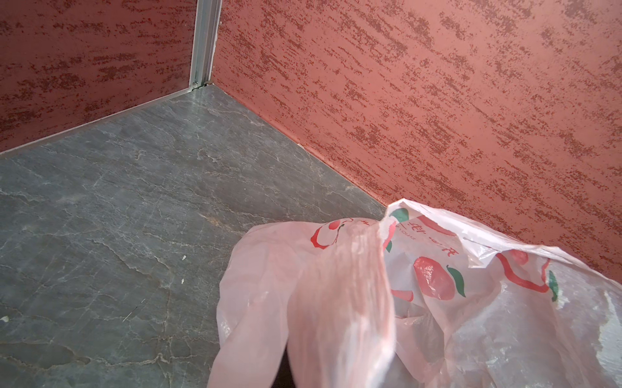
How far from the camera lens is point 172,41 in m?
0.454

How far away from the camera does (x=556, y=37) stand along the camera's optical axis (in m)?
0.338

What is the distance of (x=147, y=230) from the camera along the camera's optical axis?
28.8 centimetres

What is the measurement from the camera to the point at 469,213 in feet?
1.783

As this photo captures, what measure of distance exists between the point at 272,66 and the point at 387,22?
9.95 inches

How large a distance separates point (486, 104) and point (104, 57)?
671 millimetres

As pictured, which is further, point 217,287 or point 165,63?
point 165,63

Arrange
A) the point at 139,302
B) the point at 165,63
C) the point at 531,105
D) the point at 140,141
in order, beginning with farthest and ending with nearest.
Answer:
1. the point at 165,63
2. the point at 531,105
3. the point at 140,141
4. the point at 139,302

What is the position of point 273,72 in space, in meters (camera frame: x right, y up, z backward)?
(-0.083, 0.265, -0.515)

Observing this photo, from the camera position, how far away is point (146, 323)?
9.22 inches

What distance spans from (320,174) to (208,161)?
0.820 feet

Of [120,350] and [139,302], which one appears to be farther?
[139,302]

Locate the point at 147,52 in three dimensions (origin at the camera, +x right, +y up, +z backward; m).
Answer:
(-0.307, 0.251, -0.418)

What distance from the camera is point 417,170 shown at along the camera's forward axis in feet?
1.729

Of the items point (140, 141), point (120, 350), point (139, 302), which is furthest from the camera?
point (140, 141)

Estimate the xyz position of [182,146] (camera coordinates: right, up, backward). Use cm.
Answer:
(-22.7, 7.7, -39.3)

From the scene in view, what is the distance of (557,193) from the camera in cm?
45.7

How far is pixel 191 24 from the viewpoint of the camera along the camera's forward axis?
471 millimetres

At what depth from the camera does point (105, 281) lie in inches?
9.41

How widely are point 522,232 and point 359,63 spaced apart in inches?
21.17

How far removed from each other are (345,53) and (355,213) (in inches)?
12.48

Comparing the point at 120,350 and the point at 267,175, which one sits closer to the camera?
the point at 120,350

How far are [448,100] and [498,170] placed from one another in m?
0.186
